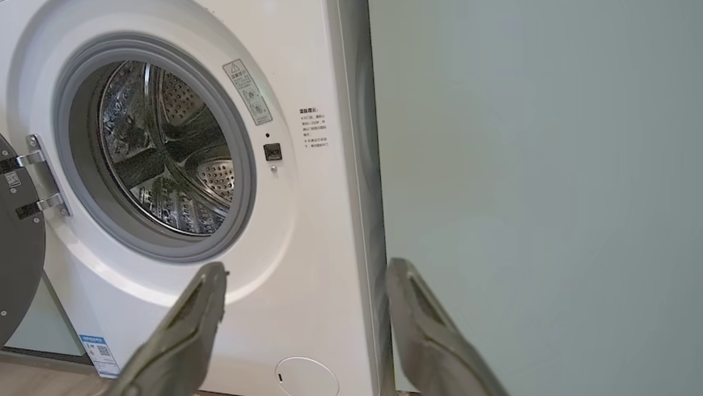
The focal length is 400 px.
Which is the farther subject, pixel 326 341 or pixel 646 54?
pixel 326 341

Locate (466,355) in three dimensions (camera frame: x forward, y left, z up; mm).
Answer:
(72, -20, -28)

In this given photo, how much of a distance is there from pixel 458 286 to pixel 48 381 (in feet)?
3.087

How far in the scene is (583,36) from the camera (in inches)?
16.10

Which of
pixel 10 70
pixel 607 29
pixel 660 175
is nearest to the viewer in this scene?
pixel 607 29

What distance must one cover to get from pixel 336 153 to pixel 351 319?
0.256 m

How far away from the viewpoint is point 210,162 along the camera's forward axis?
0.795m

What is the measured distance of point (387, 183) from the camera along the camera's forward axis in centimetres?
49.3

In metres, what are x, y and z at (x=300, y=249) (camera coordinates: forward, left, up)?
(0.546, 0.071, -0.072)

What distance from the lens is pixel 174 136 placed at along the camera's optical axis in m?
0.816

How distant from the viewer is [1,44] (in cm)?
49.8

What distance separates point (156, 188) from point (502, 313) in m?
0.659

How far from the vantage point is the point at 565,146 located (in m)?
0.451

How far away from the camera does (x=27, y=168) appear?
1.847ft

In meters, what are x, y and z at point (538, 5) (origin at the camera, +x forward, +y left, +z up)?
(0.402, -0.178, 0.185)

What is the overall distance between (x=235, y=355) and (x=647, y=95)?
66.7cm

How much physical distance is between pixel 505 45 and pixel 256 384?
0.643 metres

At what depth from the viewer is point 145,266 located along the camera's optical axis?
637mm

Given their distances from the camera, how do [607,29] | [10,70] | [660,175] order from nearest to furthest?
[607,29] < [660,175] < [10,70]

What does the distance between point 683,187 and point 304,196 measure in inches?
16.41

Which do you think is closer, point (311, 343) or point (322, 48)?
point (322, 48)

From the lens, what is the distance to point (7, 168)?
1.737ft

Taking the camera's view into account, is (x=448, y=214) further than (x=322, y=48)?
Yes
